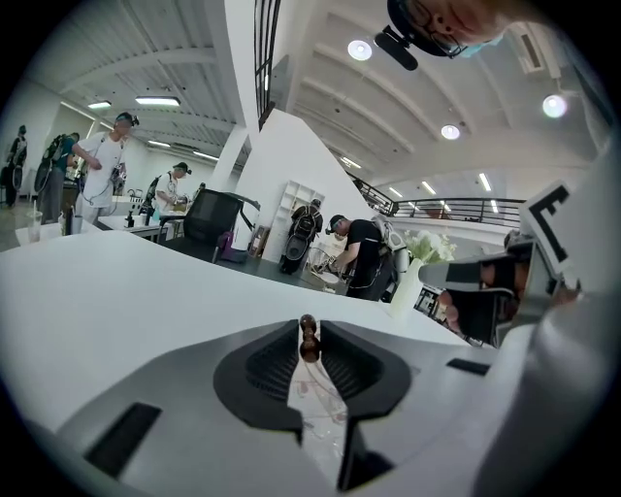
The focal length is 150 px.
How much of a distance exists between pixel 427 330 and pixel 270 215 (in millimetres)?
3603

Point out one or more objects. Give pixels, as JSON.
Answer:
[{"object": "clear glass", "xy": [317, 400]}]

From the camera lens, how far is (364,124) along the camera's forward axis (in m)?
5.242

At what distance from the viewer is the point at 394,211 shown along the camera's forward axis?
6.737 m

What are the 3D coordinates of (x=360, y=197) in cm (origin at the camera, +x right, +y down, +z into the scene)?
(158.1, -156.0, 426.9)

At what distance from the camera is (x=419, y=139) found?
4705 millimetres

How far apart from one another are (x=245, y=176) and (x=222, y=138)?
1928 mm

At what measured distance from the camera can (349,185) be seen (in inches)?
158.75

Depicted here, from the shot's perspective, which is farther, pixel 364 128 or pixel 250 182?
pixel 364 128

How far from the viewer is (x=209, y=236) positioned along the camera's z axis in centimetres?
129.2

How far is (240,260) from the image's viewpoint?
2.412 meters

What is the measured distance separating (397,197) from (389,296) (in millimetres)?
9773

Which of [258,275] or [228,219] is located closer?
[228,219]

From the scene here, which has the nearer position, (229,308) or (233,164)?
(229,308)

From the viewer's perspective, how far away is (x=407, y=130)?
4.615 meters

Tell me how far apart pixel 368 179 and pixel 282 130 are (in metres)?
7.795

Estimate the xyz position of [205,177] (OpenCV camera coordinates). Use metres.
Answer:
(-4.247, -2.898, 4.923)

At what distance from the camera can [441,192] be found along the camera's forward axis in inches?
246.23
